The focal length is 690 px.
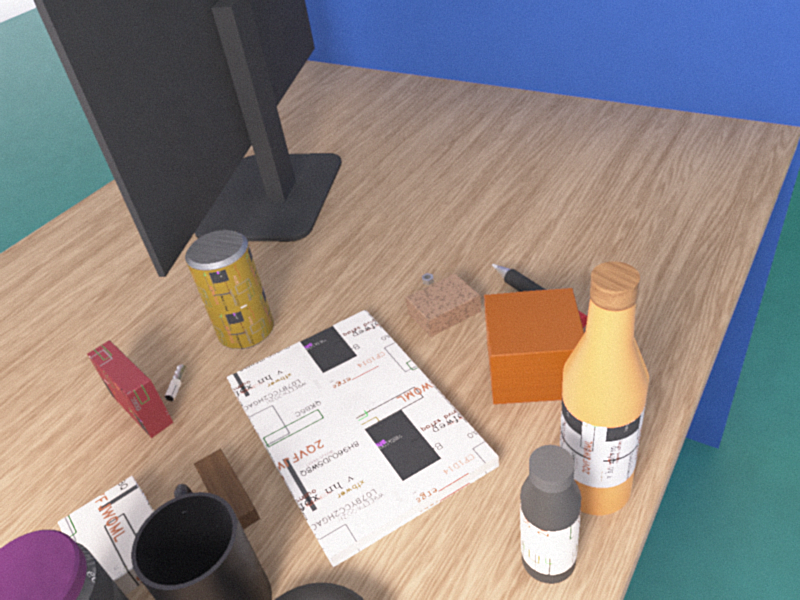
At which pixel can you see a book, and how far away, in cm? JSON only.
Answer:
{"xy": [358, 433], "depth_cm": 64.7}

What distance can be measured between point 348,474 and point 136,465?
217 millimetres

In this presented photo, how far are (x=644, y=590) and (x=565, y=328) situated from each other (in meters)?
0.840

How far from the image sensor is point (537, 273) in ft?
2.663

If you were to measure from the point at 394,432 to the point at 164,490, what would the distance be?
22.1cm

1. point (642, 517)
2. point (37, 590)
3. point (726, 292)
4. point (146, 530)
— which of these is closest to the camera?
point (37, 590)

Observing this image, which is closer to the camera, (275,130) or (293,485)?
(293,485)

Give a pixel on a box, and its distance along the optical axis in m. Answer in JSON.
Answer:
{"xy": [131, 388], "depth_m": 0.657}

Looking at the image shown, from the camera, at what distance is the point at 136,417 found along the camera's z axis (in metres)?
0.689

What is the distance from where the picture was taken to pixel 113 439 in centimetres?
70.0

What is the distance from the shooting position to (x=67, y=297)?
0.892m

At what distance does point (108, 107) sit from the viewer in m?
0.630

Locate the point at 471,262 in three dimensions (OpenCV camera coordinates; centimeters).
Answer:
(8.7, -4.6, 84.3)

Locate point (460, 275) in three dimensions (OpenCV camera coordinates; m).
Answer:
(0.072, -0.029, 0.827)

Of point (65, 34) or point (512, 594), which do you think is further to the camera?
point (65, 34)

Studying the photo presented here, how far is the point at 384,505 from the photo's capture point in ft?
1.922

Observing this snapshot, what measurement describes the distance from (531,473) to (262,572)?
0.229 m

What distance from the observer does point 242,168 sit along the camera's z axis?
1.071 metres

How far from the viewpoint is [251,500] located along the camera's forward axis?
2.049ft
